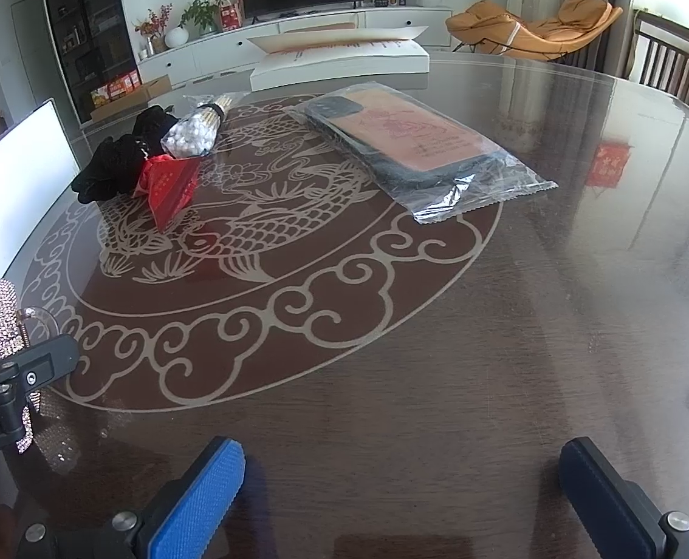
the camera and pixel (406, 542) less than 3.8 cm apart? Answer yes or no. No.
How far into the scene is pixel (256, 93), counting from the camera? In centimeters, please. 39.6 cm.
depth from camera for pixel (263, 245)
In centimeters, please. 18.9 cm.
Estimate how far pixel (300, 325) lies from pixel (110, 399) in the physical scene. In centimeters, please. 9.5 cm.
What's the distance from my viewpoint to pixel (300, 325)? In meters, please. 0.150 m.
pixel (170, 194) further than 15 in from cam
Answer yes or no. No.
